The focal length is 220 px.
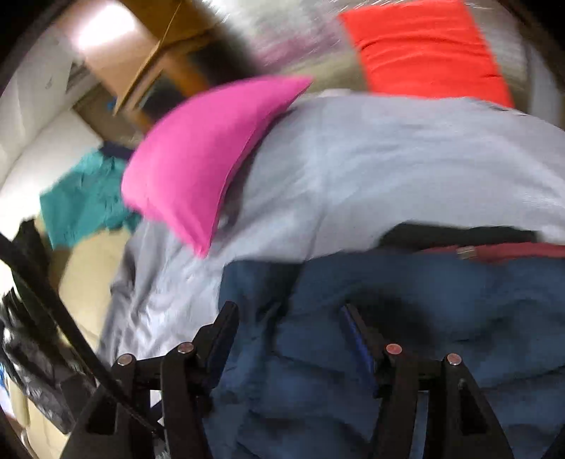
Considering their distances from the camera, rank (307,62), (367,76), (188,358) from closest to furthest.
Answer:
1. (188,358)
2. (367,76)
3. (307,62)

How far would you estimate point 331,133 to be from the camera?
0.309m

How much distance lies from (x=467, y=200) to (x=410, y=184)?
0.078 meters

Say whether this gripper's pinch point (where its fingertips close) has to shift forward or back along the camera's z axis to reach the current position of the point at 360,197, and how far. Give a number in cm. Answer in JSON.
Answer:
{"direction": "forward", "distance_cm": 13.7}

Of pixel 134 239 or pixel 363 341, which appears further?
pixel 134 239

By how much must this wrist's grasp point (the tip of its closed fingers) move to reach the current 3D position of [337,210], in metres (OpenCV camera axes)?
(0.066, -0.087, 0.147)

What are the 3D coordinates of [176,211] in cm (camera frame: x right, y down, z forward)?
(-16.4, -5.5, 29.0)

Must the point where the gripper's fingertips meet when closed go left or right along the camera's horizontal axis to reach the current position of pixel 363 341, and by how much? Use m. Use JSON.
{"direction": "right", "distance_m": 0.030}

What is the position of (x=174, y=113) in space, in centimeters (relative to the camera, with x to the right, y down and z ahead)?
(-23.0, -27.8, 33.9)

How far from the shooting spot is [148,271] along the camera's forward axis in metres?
0.432

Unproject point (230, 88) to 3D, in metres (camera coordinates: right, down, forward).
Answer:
(-0.104, -0.298, 0.315)

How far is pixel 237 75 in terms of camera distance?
0.603 m

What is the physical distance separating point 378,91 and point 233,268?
48.9cm

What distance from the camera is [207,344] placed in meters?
0.076

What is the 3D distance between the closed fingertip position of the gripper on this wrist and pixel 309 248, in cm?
14.6

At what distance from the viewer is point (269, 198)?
34.5cm

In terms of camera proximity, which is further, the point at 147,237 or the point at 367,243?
the point at 147,237

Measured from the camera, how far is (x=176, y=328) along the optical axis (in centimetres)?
30.6

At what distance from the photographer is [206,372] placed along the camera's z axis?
2.51 inches

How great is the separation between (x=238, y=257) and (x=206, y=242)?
0.056m

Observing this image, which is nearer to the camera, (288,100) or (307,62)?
(288,100)

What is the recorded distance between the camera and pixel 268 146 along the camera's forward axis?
349 mm

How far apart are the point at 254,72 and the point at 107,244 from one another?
75.2 centimetres

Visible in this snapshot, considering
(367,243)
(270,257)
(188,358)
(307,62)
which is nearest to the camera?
(188,358)

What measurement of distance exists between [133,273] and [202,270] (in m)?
0.258

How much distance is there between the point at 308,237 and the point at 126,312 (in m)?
0.473

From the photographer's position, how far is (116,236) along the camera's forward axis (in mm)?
483
